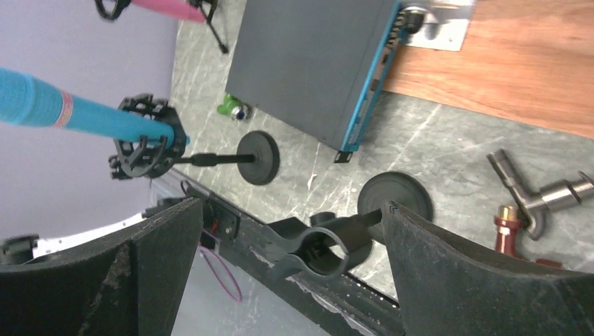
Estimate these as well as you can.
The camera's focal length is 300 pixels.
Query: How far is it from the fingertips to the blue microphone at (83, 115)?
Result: about 26.0 cm
